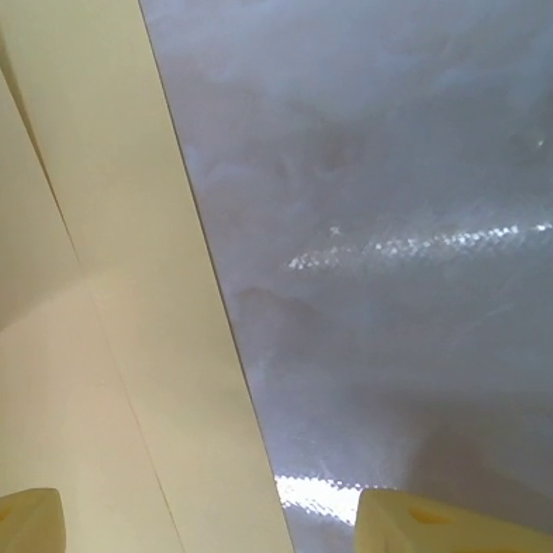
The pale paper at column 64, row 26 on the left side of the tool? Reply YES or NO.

YES

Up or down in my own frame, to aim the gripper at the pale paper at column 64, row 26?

The gripper should go up.

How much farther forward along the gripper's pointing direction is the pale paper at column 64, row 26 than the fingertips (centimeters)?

8.2 centimeters or so.

